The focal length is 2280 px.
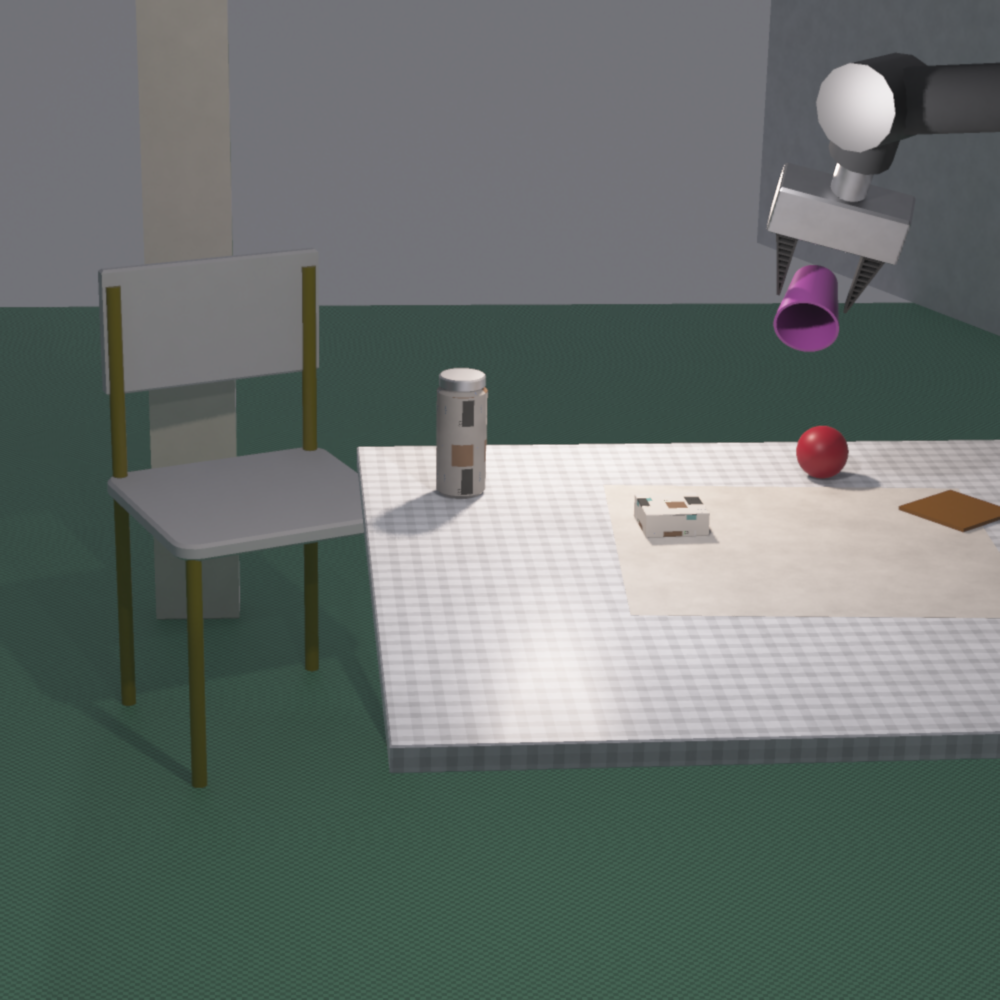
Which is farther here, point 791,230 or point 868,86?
point 791,230

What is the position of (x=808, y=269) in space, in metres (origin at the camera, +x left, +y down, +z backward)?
(-0.355, -0.265, -2.623)

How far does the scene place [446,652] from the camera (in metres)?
2.364

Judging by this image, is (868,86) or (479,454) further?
(479,454)

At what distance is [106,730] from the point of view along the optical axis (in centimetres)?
425.3

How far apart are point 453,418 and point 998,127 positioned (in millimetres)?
760

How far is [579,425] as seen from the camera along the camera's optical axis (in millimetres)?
6053

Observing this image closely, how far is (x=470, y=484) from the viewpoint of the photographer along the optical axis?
2.798 m

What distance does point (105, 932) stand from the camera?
11.717ft

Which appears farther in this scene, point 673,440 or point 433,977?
point 673,440

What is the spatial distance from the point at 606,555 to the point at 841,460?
40.7 cm

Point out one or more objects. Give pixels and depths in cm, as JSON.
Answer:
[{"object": "ball", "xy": [822, 452], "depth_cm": 286.8}, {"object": "tile", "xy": [954, 510], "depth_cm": 278.8}]

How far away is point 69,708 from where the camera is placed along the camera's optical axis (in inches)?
170.86

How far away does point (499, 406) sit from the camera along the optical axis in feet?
20.332

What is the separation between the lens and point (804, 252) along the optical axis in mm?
7829

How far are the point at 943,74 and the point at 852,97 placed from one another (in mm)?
95

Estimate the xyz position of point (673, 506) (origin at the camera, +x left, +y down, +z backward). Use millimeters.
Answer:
(-206, 8, -2711)

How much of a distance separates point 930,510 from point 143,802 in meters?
1.738
